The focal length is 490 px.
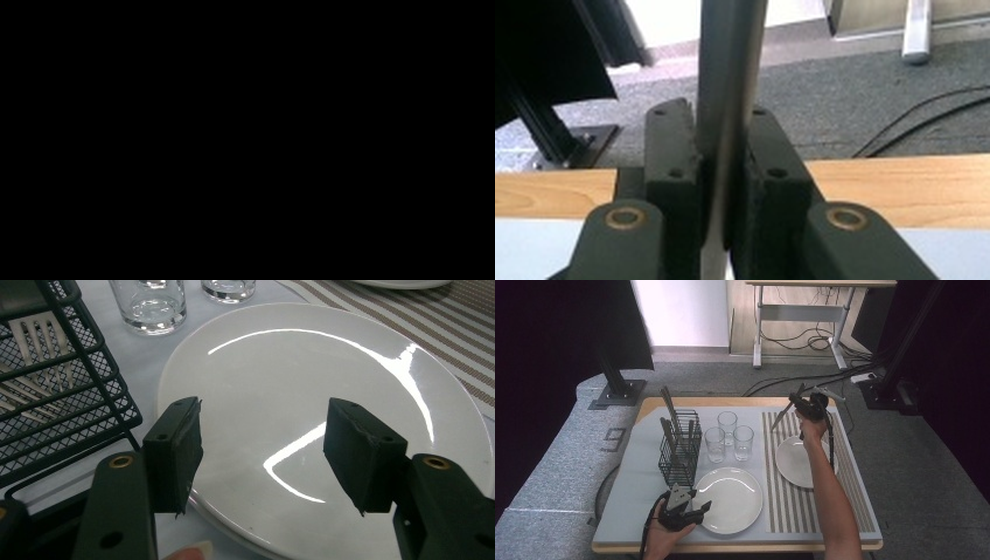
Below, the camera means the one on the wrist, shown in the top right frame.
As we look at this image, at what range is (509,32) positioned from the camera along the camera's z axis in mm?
1327

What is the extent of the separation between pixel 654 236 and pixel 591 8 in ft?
6.380

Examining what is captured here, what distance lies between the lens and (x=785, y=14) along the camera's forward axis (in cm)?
171.3

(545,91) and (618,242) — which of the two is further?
(545,91)

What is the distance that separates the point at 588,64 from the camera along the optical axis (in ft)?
4.565

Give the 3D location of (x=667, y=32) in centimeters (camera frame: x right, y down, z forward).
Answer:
(-29.6, -42.3, 189.8)

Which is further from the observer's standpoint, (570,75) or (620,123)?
(620,123)

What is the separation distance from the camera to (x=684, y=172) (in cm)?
8.1

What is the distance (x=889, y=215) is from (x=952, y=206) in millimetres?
33

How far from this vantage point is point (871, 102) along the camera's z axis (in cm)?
136.4

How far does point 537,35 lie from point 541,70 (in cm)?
12.5

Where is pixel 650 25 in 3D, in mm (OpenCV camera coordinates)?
(-369, -453, 1898)

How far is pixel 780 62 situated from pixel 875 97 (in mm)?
400

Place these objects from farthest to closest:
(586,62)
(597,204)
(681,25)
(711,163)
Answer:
(681,25) > (586,62) > (597,204) > (711,163)

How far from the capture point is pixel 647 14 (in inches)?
73.29

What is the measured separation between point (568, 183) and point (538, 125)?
3.883 ft

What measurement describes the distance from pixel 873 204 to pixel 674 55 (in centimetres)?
169.9

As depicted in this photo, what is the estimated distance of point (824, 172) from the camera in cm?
34.3

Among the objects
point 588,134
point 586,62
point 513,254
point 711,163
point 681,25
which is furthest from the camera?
point 681,25

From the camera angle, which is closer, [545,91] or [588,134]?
[545,91]

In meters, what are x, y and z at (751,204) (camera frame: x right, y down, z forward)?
(0.001, 0.010, 0.081)

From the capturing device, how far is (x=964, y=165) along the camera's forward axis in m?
0.316

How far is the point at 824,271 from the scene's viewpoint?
0.228ft
